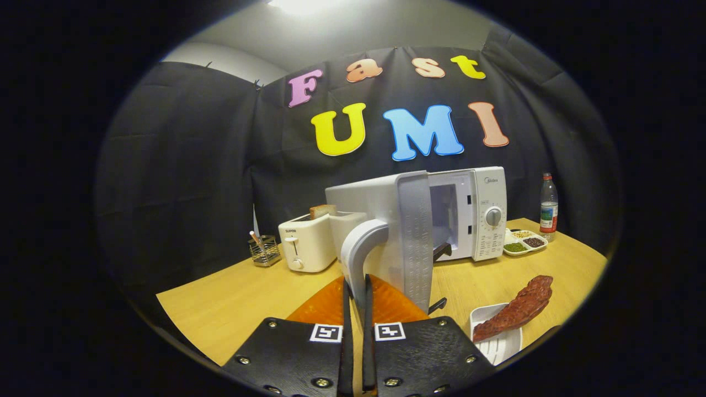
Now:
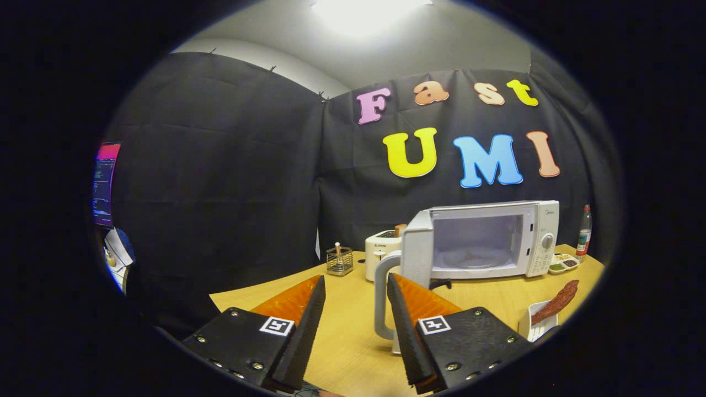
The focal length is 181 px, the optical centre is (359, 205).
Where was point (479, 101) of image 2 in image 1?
[415, 75]
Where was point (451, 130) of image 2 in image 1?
[382, 104]
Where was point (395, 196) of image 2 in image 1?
[324, 176]
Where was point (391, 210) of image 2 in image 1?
[321, 192]
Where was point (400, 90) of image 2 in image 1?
[333, 70]
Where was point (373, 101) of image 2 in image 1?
[304, 83]
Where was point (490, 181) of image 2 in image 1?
[425, 152]
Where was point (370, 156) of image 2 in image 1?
[299, 138]
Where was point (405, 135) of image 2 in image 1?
[333, 113]
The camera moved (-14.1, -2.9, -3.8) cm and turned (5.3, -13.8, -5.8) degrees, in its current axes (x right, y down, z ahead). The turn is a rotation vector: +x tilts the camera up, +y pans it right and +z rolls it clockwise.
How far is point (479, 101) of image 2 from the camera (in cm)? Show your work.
Match in image 1: (415, 75)
Lens distortion: too large to triangulate
Depth by eye ≈ 72.8 cm
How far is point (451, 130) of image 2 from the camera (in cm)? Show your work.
Match in image 1: (382, 104)
Lens distortion: too large to triangulate
Depth by eye ≈ 83.3 cm
